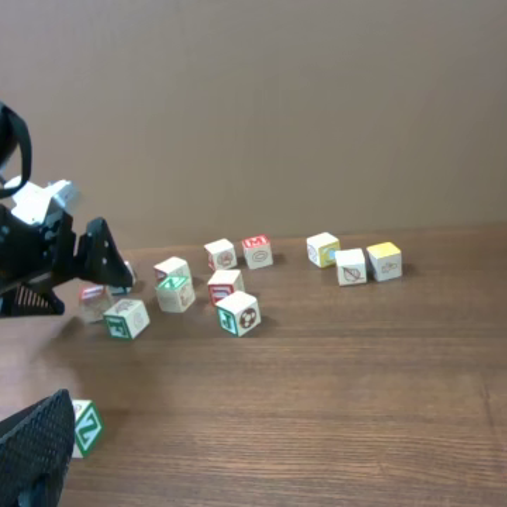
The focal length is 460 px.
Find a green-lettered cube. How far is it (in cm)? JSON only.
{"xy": [90, 424], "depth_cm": 33.9}
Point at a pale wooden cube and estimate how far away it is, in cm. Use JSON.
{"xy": [237, 307], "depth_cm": 44.2}
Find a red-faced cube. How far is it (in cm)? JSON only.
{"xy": [224, 282], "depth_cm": 48.9}
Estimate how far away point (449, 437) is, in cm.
30.8
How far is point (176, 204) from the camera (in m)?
0.654
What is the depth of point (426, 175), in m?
0.589
